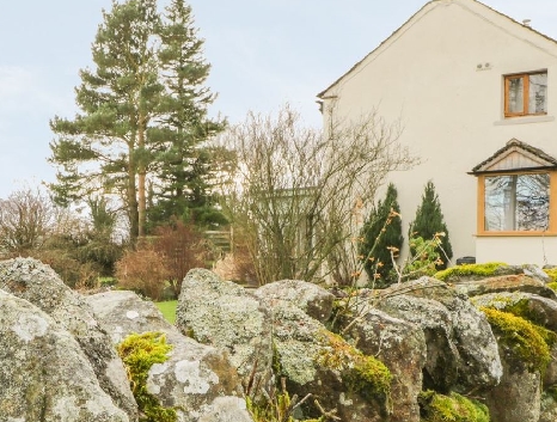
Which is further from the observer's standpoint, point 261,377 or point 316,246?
point 316,246

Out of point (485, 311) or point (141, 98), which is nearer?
point (485, 311)

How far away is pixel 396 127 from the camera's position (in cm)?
1877

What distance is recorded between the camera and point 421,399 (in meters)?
3.33

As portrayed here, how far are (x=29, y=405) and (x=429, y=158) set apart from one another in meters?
18.5

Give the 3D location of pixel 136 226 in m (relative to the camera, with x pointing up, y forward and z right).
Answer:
(-0.70, 27.92, -6.41)

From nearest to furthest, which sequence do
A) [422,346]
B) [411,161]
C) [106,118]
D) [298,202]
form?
[422,346] < [298,202] < [411,161] < [106,118]

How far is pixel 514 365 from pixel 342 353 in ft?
4.81

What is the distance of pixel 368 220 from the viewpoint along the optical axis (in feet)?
58.3

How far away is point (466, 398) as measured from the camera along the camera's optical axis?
3606mm

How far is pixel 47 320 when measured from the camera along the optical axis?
178cm

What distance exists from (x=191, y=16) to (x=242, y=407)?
30439 millimetres

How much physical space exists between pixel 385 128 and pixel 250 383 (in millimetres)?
16443

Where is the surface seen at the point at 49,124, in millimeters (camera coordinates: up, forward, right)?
(3948, 28099, -10472)

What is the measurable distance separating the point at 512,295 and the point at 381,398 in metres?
1.98

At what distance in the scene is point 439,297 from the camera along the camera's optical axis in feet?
12.5

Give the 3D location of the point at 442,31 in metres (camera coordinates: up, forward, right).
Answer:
(5.09, 18.82, 4.63)

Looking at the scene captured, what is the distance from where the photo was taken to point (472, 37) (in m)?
18.6

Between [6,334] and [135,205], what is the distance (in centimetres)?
2725

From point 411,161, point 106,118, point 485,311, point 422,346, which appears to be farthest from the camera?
point 106,118

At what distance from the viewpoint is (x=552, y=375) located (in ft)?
14.0

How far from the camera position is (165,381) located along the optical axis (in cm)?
210
